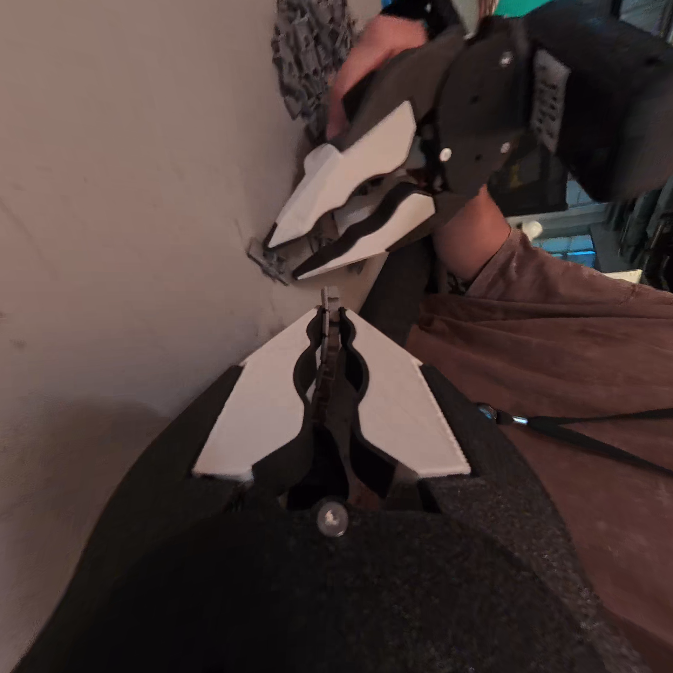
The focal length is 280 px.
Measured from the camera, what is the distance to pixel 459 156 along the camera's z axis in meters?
0.161

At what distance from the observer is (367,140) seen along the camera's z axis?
0.464 ft

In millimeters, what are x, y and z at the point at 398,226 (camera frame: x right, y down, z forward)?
(41, -72, 185)

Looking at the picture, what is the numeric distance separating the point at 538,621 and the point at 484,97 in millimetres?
198

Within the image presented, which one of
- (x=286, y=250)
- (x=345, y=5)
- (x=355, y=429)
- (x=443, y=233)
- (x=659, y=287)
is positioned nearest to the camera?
(x=355, y=429)

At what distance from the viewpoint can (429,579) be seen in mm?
44

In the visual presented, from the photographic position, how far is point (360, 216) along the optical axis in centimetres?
20.0

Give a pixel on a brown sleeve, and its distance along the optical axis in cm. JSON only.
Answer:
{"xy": [546, 346], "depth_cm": 31.8}

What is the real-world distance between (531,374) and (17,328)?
1.280 feet

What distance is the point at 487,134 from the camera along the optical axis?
15.8cm

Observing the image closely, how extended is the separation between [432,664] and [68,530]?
0.432 ft

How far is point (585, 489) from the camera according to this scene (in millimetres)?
272

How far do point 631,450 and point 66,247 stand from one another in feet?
1.455

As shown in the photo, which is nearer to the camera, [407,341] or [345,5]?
[345,5]

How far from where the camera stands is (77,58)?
0.099 meters

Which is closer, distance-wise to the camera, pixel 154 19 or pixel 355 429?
pixel 355 429

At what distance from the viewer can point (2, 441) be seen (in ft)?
0.290

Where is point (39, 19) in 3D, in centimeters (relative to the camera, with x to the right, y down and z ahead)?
(-9.6, -10.2, 9.1)
